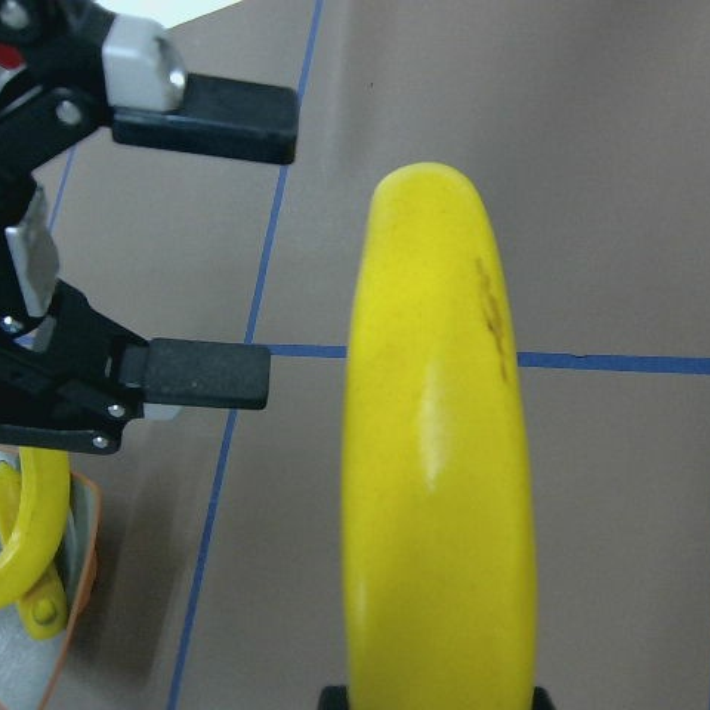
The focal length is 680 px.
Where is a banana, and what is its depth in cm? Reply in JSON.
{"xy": [438, 543], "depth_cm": 12.6}
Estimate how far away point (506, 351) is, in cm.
14.4
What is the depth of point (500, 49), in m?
0.54
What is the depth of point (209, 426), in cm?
61.8
